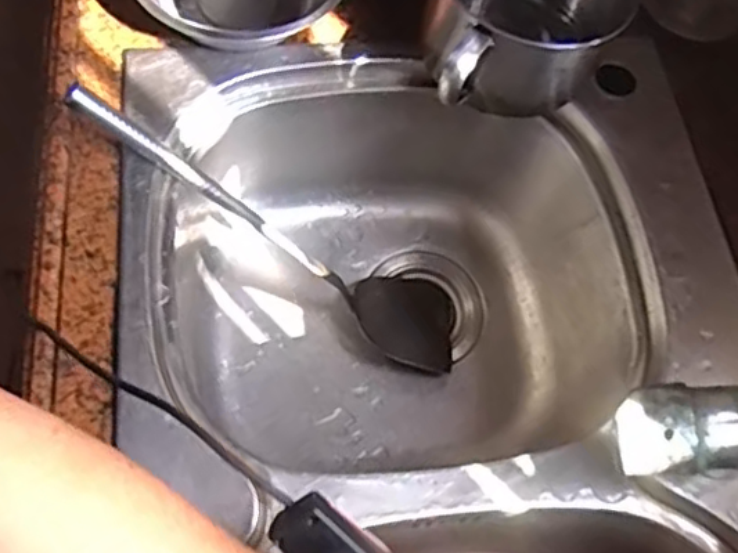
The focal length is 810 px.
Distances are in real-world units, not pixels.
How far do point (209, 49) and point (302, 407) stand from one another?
298mm

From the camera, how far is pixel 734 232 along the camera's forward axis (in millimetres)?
592

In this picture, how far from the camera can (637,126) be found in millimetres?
614

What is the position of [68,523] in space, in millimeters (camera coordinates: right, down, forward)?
(-112, 91, 303)

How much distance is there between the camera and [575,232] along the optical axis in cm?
63.4

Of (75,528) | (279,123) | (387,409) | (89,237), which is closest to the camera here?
(75,528)

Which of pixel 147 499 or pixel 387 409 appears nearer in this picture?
pixel 147 499

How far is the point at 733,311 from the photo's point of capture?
1.846 ft

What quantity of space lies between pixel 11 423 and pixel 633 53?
52.8 centimetres

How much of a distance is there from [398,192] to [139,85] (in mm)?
275

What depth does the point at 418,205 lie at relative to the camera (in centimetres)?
74.8

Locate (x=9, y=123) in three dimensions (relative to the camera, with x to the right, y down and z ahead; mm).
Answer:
(-747, -317, 1597)

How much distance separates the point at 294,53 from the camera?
23.70 inches

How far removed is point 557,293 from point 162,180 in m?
0.32

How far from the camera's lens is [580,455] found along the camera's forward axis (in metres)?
0.53

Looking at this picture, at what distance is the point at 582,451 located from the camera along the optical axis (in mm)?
529

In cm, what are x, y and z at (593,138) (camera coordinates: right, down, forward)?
(16.2, -10.3, 60.1)

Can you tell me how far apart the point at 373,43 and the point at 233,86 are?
114 millimetres

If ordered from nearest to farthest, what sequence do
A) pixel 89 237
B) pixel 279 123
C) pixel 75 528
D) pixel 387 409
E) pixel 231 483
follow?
pixel 75 528 < pixel 231 483 < pixel 89 237 < pixel 279 123 < pixel 387 409

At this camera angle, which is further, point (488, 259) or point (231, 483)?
point (488, 259)

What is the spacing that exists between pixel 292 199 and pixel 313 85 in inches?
5.74

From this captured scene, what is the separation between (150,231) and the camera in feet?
1.75

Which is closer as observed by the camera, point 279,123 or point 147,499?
point 147,499
